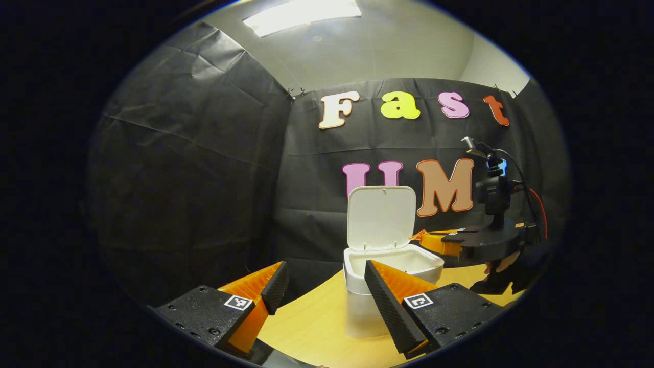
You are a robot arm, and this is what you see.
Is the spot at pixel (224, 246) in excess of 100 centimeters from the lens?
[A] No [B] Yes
A
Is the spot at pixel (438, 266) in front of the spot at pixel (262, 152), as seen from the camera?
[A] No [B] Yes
B
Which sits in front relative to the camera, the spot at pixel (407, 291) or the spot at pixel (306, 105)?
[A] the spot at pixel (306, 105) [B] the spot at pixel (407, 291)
B
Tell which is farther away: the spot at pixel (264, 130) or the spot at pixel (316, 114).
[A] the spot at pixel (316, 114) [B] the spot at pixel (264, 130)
A
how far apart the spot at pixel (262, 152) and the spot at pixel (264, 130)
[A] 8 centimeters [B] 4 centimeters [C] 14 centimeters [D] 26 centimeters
C
